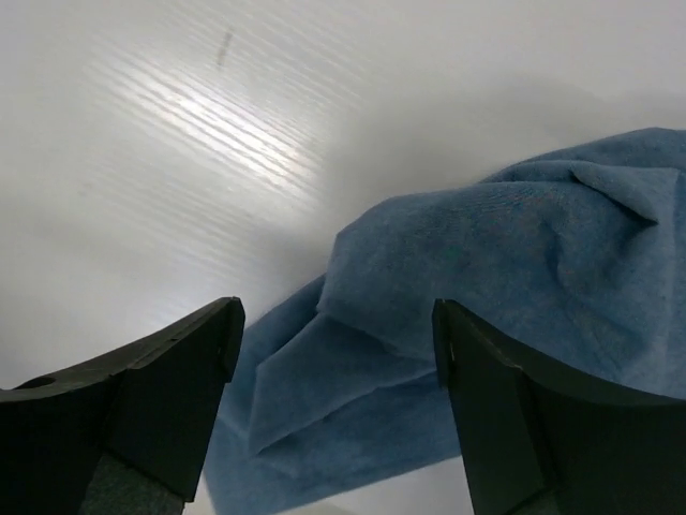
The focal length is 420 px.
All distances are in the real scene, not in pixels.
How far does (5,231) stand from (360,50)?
18.1 centimetres

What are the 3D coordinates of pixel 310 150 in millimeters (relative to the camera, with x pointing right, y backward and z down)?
(-19, -189, -46)

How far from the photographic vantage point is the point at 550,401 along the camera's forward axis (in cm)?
6.5

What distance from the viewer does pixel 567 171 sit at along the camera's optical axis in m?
0.149

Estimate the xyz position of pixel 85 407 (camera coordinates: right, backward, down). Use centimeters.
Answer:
(-4.4, -6.8, 2.5)

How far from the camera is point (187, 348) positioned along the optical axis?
0.107m

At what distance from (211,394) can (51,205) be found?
132 mm

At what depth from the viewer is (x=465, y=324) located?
0.116 metres

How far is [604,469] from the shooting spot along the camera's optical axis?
5.5cm

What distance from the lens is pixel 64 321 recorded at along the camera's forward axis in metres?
0.201

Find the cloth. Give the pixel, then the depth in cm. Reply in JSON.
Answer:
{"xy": [482, 291], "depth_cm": 15.6}

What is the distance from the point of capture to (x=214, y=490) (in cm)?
21.1

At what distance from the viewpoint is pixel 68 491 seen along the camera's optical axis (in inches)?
2.64

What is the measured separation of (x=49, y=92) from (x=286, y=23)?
0.108 m

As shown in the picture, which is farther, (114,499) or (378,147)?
(378,147)

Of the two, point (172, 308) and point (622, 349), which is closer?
point (622, 349)

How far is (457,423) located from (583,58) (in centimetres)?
16.5

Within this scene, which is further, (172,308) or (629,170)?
(172,308)
